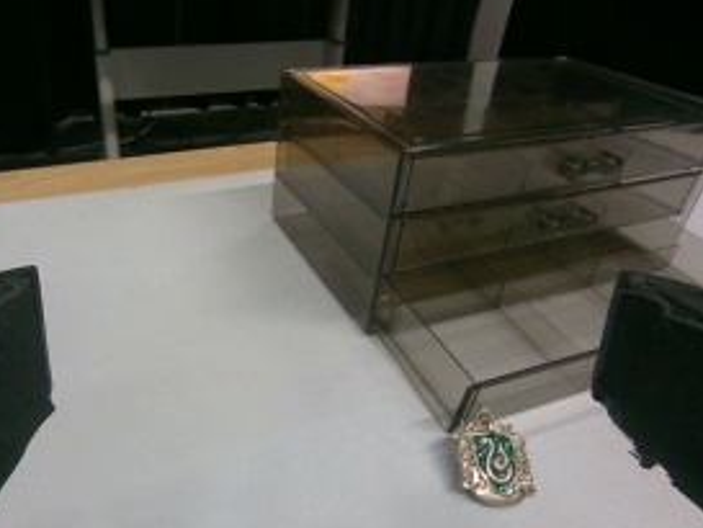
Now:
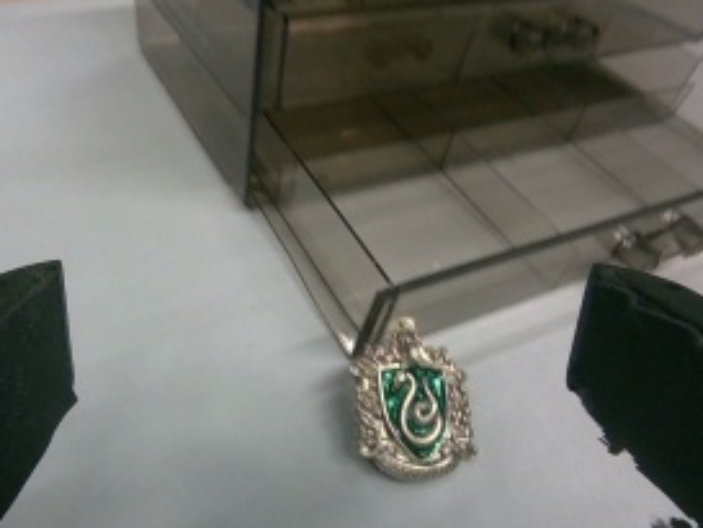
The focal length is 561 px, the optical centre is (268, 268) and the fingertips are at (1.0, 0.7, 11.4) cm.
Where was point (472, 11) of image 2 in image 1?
[515, 209]
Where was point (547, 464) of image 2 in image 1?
[584, 501]
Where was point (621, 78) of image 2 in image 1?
[631, 239]
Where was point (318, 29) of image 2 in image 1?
[419, 225]
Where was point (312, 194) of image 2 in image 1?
[414, 323]
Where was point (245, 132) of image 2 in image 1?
[372, 287]
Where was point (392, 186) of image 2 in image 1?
[465, 319]
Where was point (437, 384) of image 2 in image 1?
[507, 446]
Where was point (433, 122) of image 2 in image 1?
[491, 276]
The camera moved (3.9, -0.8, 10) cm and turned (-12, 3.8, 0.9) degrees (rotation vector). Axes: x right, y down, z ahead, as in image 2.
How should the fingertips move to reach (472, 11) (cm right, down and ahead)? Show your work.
Match in image 1: (515, 209)
Lens distortion: small
With the camera's turn undone = (515, 209) rotated by (12, -3.8, -0.9) degrees = (480, 85)
Parallax in y = 85 - 11 = 74 px
Pixels from centre = 85 - 268 = -183 px
Depth = (focal length × move down - pixels from centre × move ahead) / parallax = (561 × (-0.8) - (-183) × 10) / 74 = (-448.8 - (-1830)) / 74 = 1381.2 / 74 = 18.7 cm
Right of the camera = (x - centre x) × depth / focal length = (472 - 268) × 18.7 / 561 = 6.8 cm
Down from the camera = (y - centre y) × depth / focal length = (11 - 268) × 18.7 / 561 = -8.6 cm
From the fingertips = (right, down, depth) - fingertips = (6.8, -8.6, 18.7) - (1.0, 0.7, 11.4) = (5.8, -9.3, 7.3) cm
If I closed now, would that point be between the fingertips? no
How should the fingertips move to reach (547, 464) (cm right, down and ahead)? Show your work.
Match in image 1: (584, 501)
Lens distortion: small
With the camera's turn undone = (584, 501) rotated by (12, -3.8, -0.9) degrees = (522, 363)
Parallax in y = 363 - 464 = -101 px
Pixels from centre = 363 - 268 = 95 px
Depth = (focal length × move down - pixels from centre × move ahead) / parallax = (561 × (-0.8) - 95 × 10) / (-101) = (-448.8 - 950) / (-101) = -1398.8 / (-101) = 13.8 cm
Right of the camera = (x - centre x) × depth / focal length = (547 - 268) × 13.8 / 561 = 6.9 cm
Down from the camera = (y - centre y) × depth / focal length = (464 - 268) × 13.8 / 561 = 4.8 cm
From the fingertips = (right, down, depth) - fingertips = (6.9, 4.8, 13.8) - (1.0, 0.7, 11.4) = (5.9, 4.1, 2.4) cm
If I closed now, would that point be between the fingertips? no
